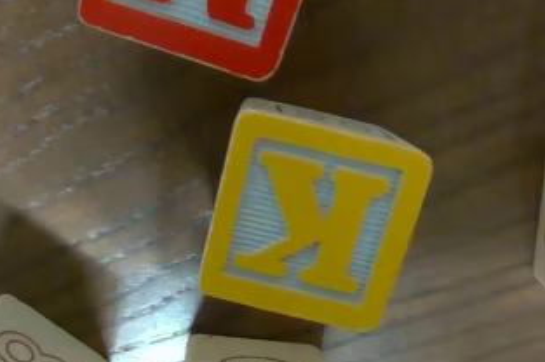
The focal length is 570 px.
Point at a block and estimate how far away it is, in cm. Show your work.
Position in the image: (326, 180)
Edges: (218, 193), (409, 239)
Size in pixels = sqrt((409 - 218)^2 + (239 - 193)^2) = 196 px
Actual size: about 3.0 cm
Depth = focal length * actual size / size in pixels = 570 * 3.0 / 196 = 8.7 cm
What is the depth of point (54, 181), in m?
0.122
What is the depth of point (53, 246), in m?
0.126
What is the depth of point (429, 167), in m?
0.083
